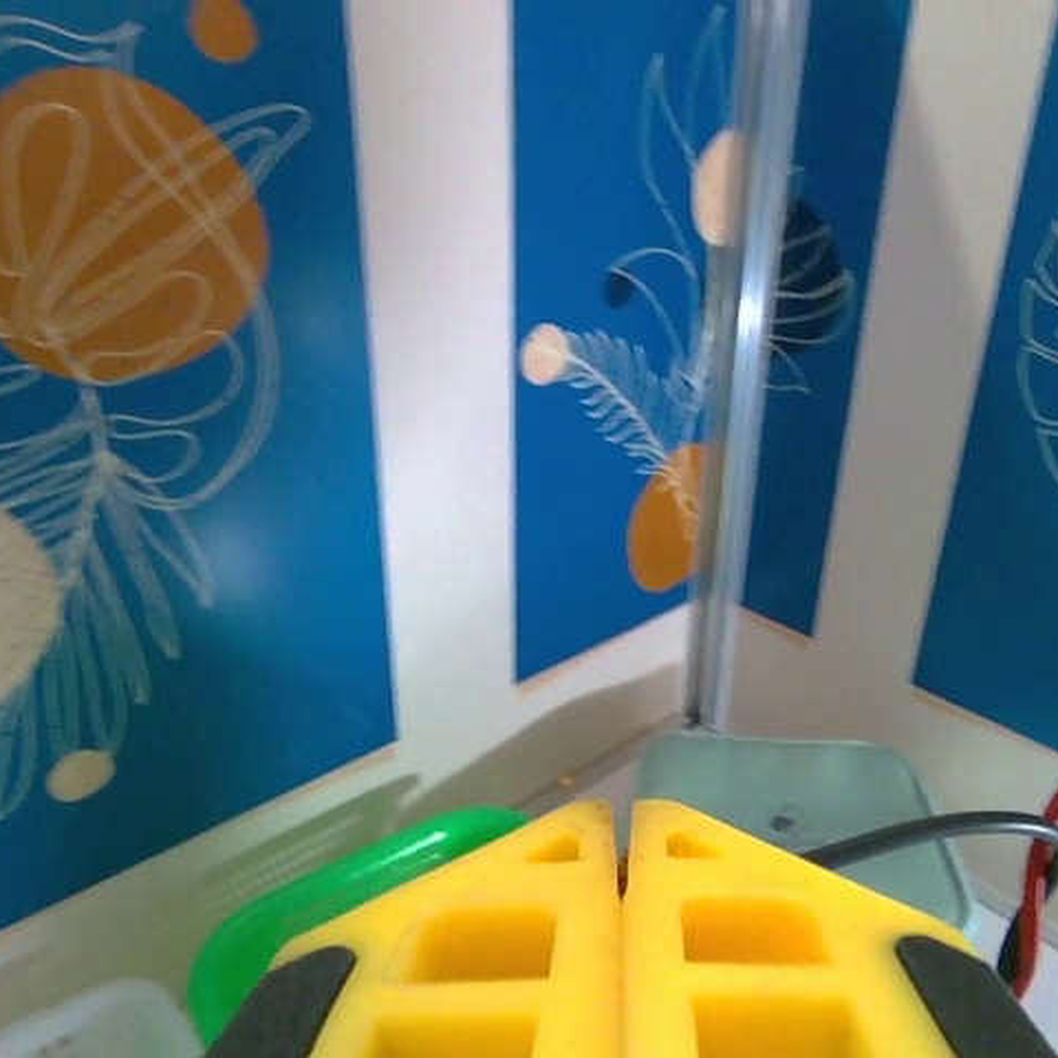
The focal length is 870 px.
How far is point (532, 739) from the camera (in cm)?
85.7
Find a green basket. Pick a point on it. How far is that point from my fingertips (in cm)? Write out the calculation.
Where the fingertips would meet: pixel (626, 850), depth ≈ 9.4 cm
Green basket: pixel (236, 957), depth ≈ 57.6 cm
Ahead = object depth − fingertip depth = 57.6 − 9.4 = 48.2 cm
Right of the fingertips ≈ -25.3 cm
Down from the fingertips ≈ 25.4 cm
Distance = √(ahead² + right² + down²) = √(48.2² + (-25.3)² + 25.4²) = 60.1 cm
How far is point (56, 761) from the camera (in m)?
0.531
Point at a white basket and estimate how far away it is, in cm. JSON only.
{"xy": [128, 1019], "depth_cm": 52.3}
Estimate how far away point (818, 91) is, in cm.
75.7
